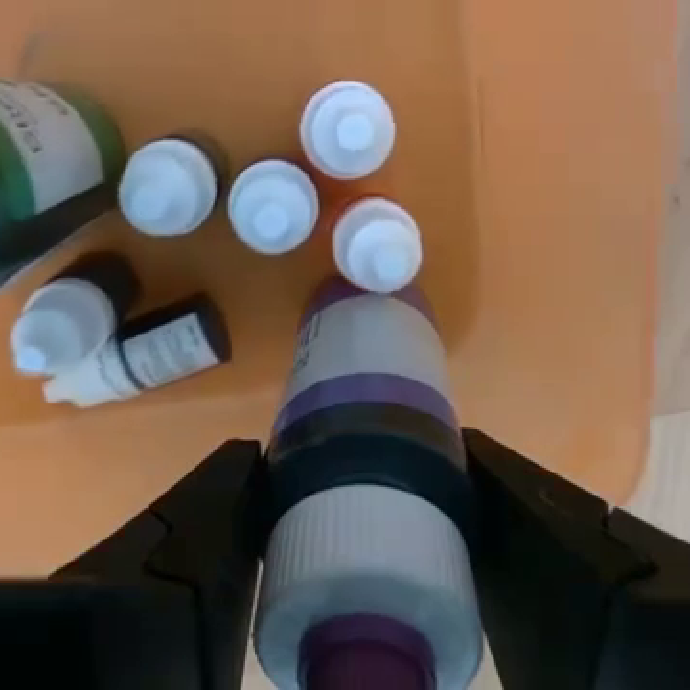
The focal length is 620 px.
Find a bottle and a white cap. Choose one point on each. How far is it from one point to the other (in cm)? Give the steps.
Bottle: at (73, 313), depth ~ 12.5 cm
White cap: at (345, 115), depth ~ 10.4 cm
Gap across the image ~ 6.2 cm
Depth gap = 12.5 - 10.4 = 2.1 cm
Straight-line distance = sqrt(gap across the image**2 + depth gap**2) = sqrt(6.2**2 + 2.1**2) = 6.5 cm
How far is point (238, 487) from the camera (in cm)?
8.0
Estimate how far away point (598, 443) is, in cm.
17.8
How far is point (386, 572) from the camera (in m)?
0.064
